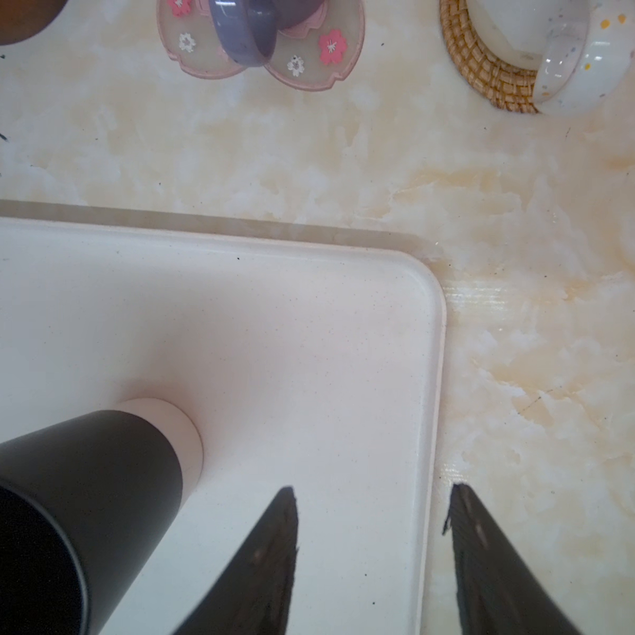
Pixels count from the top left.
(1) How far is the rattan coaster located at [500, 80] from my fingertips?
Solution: approx. 214 millimetres
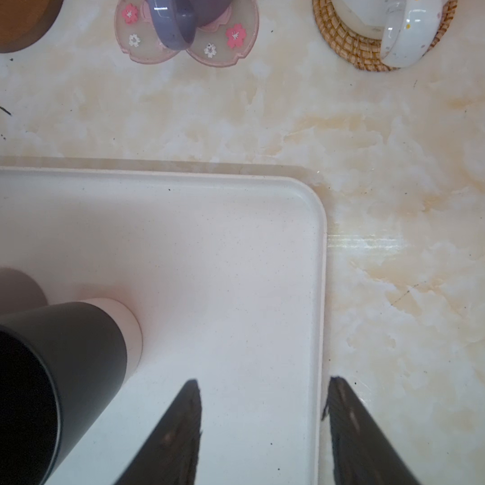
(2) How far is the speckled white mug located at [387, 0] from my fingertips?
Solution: approx. 204 millimetres
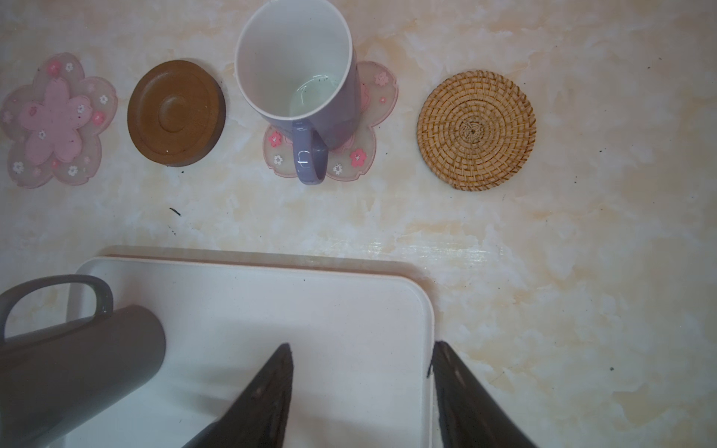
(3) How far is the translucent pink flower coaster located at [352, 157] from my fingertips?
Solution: approx. 194 millimetres
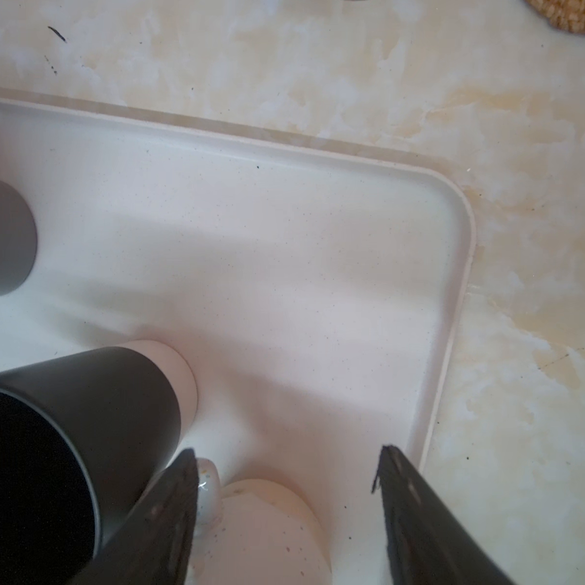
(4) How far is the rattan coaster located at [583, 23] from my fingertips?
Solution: approx. 242 millimetres
